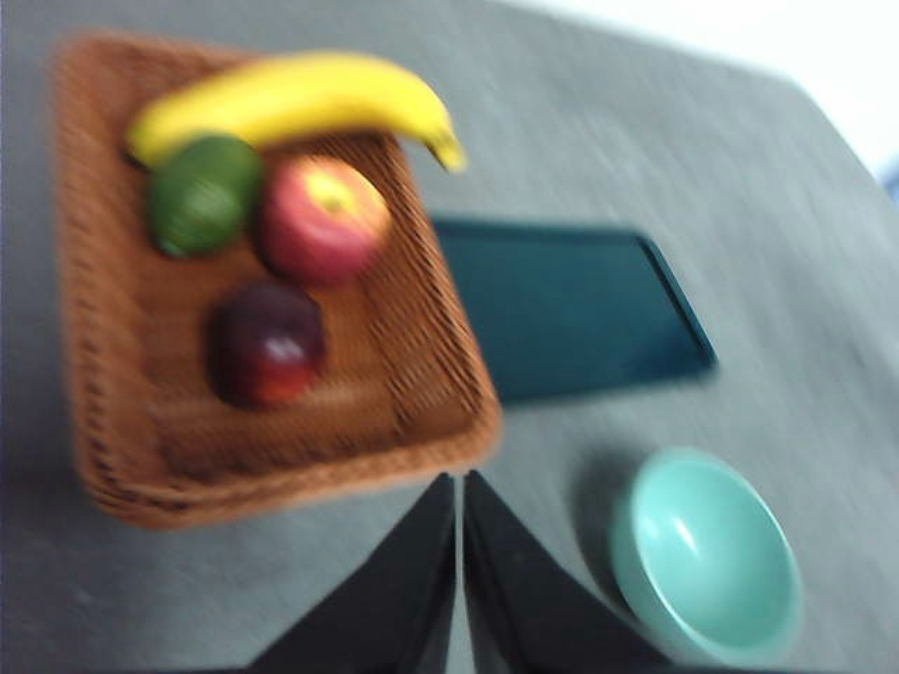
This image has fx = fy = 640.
How far is the red-yellow apple at (326, 216) in front of your fingers, counting only the direction they point?

around 9.7 inches

how much to move the arm left or right and up or down so it lines up with the green fruit

left by 5.4 inches, then up by 1.0 inches

What up/down adjustment of the end effector, in its own frame, centers it on the red-yellow apple at (326, 216)?

up by 0.4 inches

